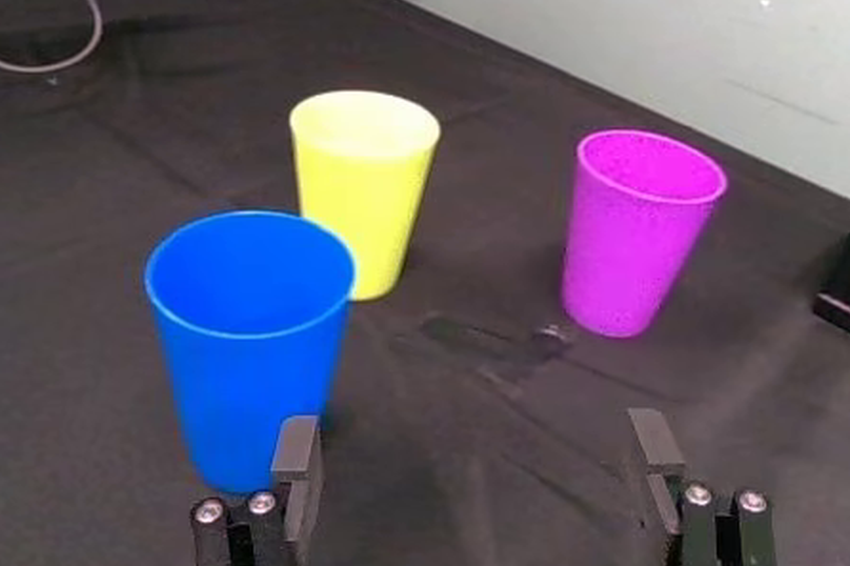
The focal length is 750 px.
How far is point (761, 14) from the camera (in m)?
0.755
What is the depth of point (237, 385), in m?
0.218
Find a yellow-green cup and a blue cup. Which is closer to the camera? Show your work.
Yellow-green cup: at (361, 195), depth ≈ 30.9 cm
Blue cup: at (246, 286), depth ≈ 27.0 cm
Compare the depths: 27.0 < 30.9
Answer: blue cup
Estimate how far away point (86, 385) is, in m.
0.288
